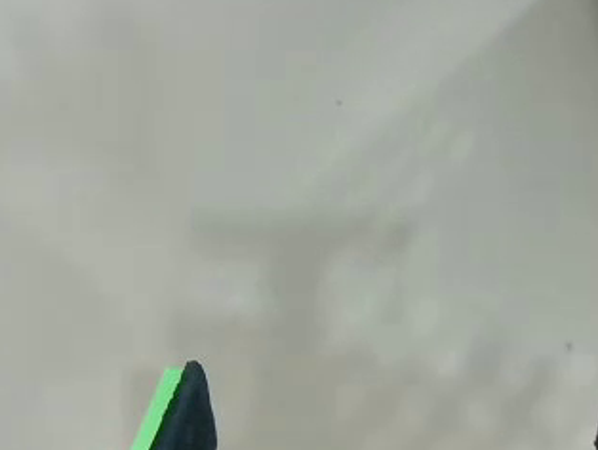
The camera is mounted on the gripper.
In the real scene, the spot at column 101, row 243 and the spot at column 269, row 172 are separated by 66mm, point to point.
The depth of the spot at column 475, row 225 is 248mm.
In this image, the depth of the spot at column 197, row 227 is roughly 245mm.
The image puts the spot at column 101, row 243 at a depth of 245mm.
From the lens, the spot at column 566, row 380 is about 245mm away.
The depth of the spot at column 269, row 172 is 247mm.
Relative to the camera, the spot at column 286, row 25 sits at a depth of 251mm.
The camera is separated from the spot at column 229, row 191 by 246mm.
